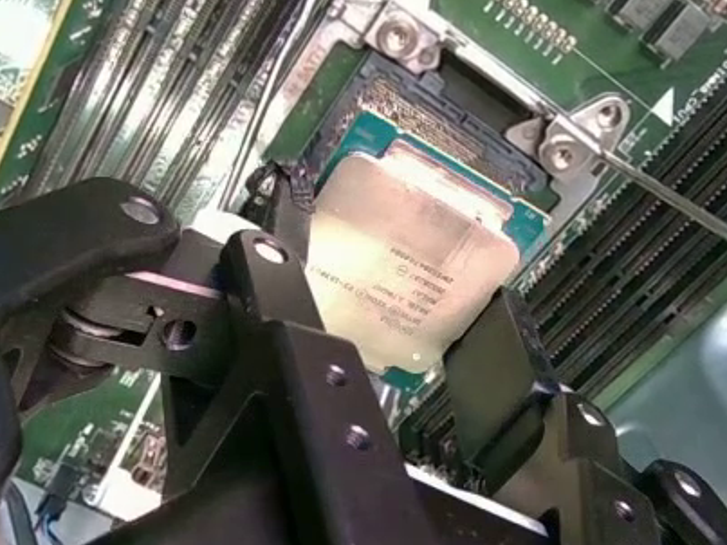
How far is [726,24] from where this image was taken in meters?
0.161

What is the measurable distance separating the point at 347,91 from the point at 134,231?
76 mm

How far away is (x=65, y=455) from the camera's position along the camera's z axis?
219 mm

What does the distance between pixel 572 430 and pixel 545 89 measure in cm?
8.4

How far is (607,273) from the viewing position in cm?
18.6

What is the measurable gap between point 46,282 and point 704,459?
0.161m

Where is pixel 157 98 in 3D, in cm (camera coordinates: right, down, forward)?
(-4.7, -3.9, 16.3)

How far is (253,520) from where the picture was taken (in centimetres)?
7.0

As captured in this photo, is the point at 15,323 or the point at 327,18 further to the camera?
the point at 327,18

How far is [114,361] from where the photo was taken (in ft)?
0.342

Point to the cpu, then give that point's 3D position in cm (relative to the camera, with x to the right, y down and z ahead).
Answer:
[417,255], at (1.1, -0.3, 15.0)

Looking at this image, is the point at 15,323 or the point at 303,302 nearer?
the point at 15,323

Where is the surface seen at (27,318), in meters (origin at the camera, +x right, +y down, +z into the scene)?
(-0.040, 0.005, 0.083)

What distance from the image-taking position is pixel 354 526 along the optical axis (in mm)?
67

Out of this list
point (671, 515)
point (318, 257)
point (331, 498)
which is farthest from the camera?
point (318, 257)

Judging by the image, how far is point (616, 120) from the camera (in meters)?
0.170

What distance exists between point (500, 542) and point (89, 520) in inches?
7.28

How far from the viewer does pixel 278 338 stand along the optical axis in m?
0.090
